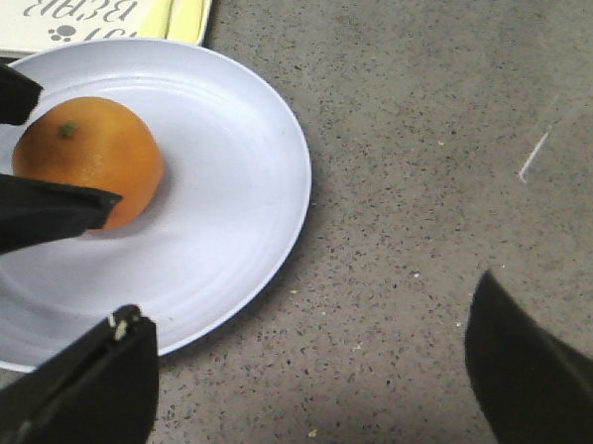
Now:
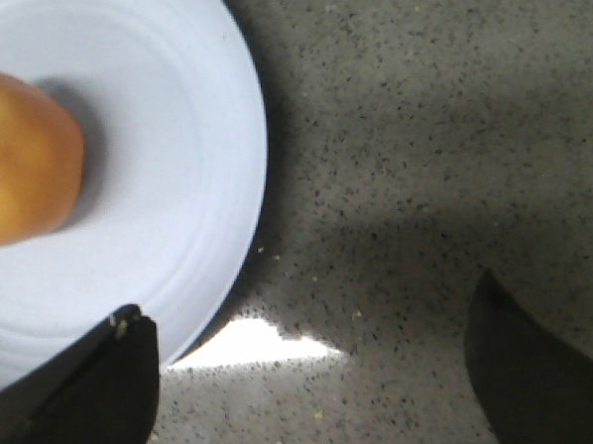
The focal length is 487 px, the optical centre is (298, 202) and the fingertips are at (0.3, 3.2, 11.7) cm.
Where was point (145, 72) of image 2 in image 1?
[216, 146]
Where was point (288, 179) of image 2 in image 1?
[310, 237]
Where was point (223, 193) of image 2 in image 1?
[261, 232]
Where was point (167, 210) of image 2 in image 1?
[209, 240]
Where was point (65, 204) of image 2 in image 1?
[136, 209]
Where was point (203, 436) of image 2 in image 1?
out of view
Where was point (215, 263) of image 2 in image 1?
[241, 283]
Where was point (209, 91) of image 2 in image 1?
[263, 166]
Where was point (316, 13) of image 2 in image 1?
[343, 140]
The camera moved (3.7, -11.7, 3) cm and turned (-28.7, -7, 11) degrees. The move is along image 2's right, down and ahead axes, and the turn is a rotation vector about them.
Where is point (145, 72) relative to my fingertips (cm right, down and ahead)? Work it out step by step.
Match in image 1: (216, 146)
Lens distortion: small
Corrected for the turn = (216, 146) rotated by (28.7, 7, -11) degrees = (229, -121)
Shift in y = -121 - 72 = -193 px
Pixels from centre = -121 - 202 = -323 px
Depth = (focal length · move down - pixels from centre · move ahead) / shift = (487 · (-11.7) - (-323) · 3) / (-193) = (-5697.9 - (-969)) / (-193) = -4728.9 / (-193) = 24.5 cm
Right of the camera = (x - centre x) · depth / focal length = (145 - 298) · 24.5 / 487 = -7.7 cm
Down from the camera = (y - centre y) · depth / focal length = (72 - 202) · 24.5 / 487 = -6.5 cm
Offset = (right, down, depth) - fingertips = (-7.7, -6.5, 24.5) - (0.3, 3.2, 11.7) = (-8.0, -9.7, 12.8) cm
Between the fingers? no
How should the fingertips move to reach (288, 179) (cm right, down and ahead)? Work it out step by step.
Match in image 1: (310, 237)
Lens distortion: small
Corrected for the turn = (310, 237) rotated by (28.7, 7, -11) degrees = (357, -30)
Shift in y = -30 - 179 = -209 px
Pixels from centre = -30 - 202 = -232 px
Depth = (focal length · move down - pixels from centre · move ahead) / shift = (487 · (-11.7) - (-232) · 3) / (-209) = (-5697.9 - (-696)) / (-209) = -5001.9 / (-209) = 23.9 cm
Right of the camera = (x - centre x) · depth / focal length = (288 - 298) · 23.9 / 487 = -0.5 cm
Down from the camera = (y - centre y) · depth / focal length = (179 - 202) · 23.9 / 487 = -1.1 cm
Offset = (right, down, depth) - fingertips = (-0.5, -1.1, 23.9) - (0.3, 3.2, 11.7) = (-0.8, -4.3, 12.2) cm
Between the fingers? no
